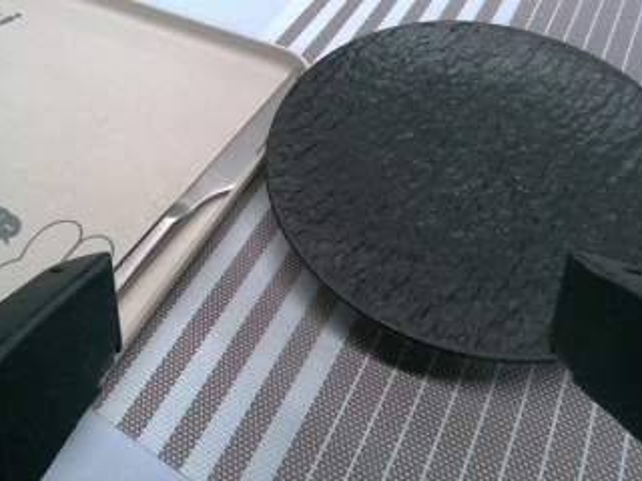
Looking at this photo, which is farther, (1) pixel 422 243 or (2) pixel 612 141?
(2) pixel 612 141

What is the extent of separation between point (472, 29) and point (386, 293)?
18.5 cm

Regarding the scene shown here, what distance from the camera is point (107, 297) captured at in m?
0.08

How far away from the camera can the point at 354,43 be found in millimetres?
265

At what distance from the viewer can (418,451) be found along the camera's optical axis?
0.18m

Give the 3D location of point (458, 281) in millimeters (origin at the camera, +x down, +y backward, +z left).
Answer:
(18, -197, -60)

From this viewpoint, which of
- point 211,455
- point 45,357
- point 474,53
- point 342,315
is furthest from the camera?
point 474,53

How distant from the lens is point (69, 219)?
0.23 meters

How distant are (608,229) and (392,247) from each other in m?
0.10

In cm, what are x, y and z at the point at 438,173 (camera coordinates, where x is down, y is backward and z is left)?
(-3.5, -23.1, -6.0)

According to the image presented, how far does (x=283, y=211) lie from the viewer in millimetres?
208

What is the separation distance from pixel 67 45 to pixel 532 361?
34.8 cm

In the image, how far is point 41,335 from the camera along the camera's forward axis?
62 millimetres

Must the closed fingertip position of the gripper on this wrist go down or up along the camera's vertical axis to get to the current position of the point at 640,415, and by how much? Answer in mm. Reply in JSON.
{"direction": "down", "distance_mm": 22}

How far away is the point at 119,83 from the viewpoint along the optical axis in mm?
281

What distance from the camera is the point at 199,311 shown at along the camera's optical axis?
0.20 metres

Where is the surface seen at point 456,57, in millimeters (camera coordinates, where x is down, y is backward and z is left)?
(-110, -266, -81)

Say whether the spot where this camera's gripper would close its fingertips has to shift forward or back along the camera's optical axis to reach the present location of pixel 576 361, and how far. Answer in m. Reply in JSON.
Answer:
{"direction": "back", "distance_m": 0.026}

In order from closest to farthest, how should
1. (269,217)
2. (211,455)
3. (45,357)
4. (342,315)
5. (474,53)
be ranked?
1. (45,357)
2. (211,455)
3. (342,315)
4. (269,217)
5. (474,53)

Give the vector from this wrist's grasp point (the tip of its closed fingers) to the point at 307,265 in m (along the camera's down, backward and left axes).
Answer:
(0.005, -0.078, 0.007)

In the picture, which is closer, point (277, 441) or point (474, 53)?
point (277, 441)

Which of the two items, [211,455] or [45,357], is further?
[211,455]

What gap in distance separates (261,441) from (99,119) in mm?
216

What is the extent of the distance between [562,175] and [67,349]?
235 mm

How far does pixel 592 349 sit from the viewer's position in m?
0.08

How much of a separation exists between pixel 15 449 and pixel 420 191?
19.9 cm

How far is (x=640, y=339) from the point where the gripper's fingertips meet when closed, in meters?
0.06
